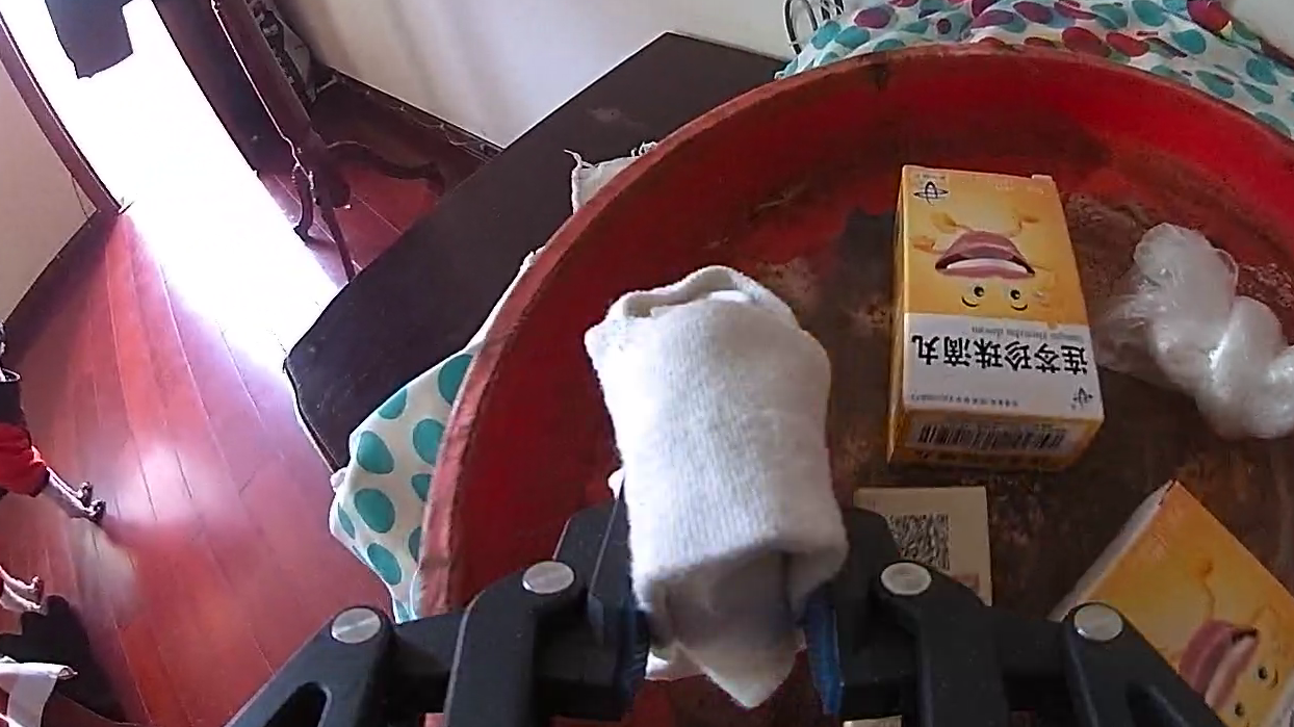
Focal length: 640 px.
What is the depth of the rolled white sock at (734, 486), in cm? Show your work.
Actual span ≈ 2.9 cm
Opposite edges: (627, 507), (830, 468)
Span in pixels = √((830 - 627)² + (507 - 468)²) = 207 px
Distance = focal length × actual span / span in pixels = 640 × 2.9 / 207 = 9.0 cm
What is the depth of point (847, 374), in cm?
18.0
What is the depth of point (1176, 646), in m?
0.090
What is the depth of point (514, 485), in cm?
14.5
